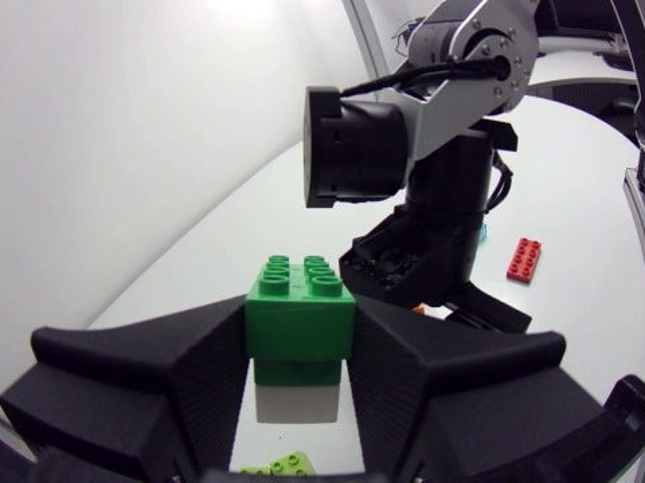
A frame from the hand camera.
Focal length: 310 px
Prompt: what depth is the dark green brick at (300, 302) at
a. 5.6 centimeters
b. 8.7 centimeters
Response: b

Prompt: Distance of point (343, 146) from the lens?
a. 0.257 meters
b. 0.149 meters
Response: b

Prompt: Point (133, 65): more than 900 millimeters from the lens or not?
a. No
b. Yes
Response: a

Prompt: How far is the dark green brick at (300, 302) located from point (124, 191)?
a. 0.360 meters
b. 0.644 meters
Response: b

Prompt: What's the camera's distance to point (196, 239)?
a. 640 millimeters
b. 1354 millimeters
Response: a

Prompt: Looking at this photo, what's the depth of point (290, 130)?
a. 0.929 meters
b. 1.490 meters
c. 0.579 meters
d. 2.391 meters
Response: a

